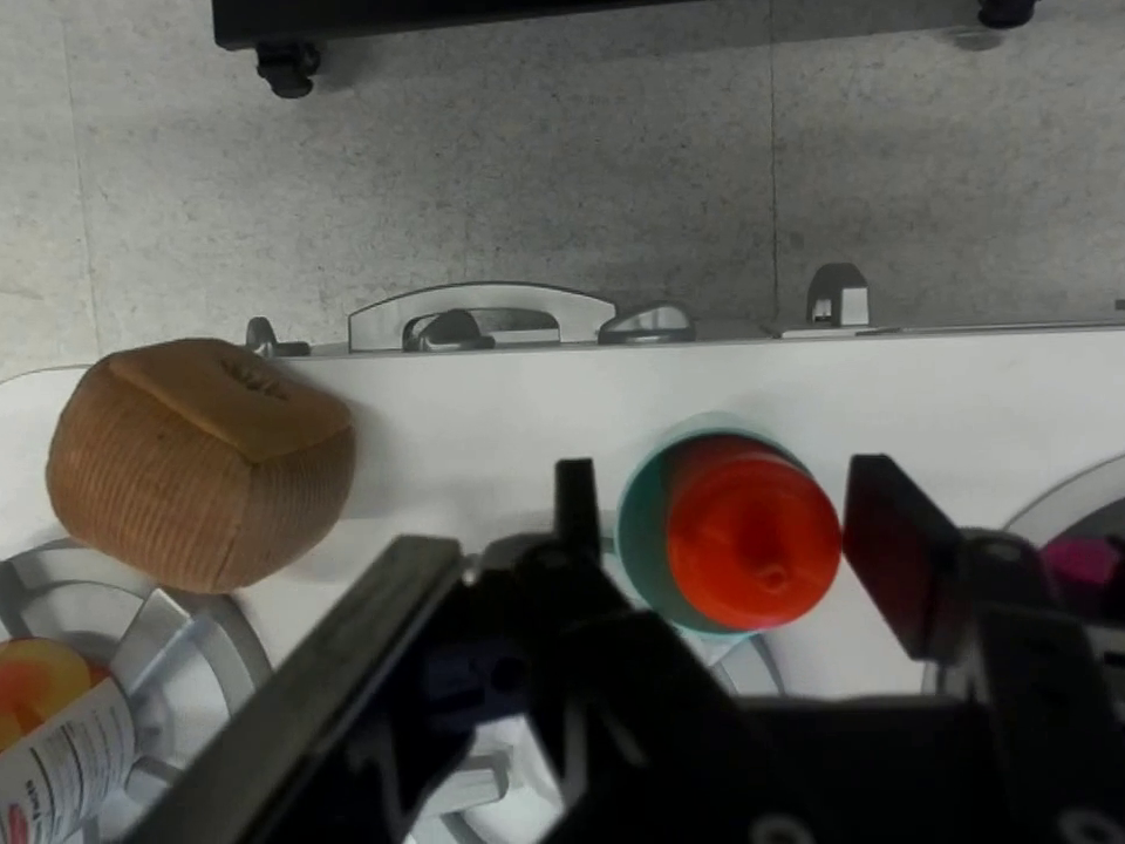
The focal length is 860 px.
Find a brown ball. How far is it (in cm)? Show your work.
Position in the image: (202, 464)
Edges: (71, 395), (328, 531)
Span in the image = sqrt((328 - 71)**2 + (531 - 395)**2) = 291 px
Actual span ~ 7.6 cm
Distance = focal length * actual span / span in the image = 860 * 7.6 / 291 = 22.5 cm
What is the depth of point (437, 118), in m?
0.720
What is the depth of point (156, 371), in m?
0.228
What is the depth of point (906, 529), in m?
0.140
